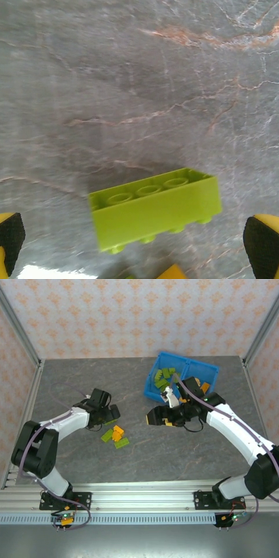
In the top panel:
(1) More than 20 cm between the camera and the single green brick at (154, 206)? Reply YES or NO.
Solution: NO
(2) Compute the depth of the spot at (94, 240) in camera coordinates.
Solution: roughly 13.1 cm
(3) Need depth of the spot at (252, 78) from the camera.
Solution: roughly 15.6 cm
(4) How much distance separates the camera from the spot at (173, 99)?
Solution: roughly 14.2 cm
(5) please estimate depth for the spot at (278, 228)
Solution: roughly 7.8 cm
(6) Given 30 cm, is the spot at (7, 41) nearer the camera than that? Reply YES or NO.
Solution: YES
